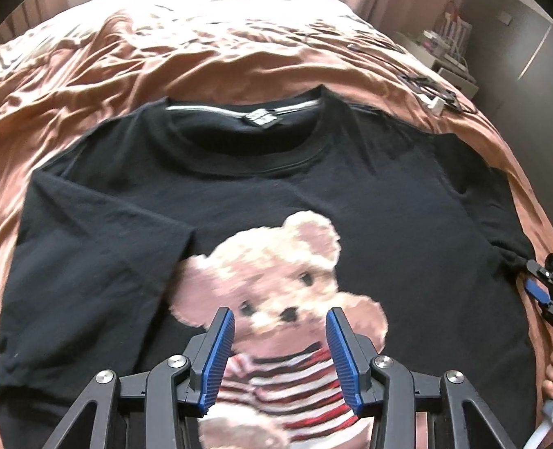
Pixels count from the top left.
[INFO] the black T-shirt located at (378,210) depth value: 22.6 cm.
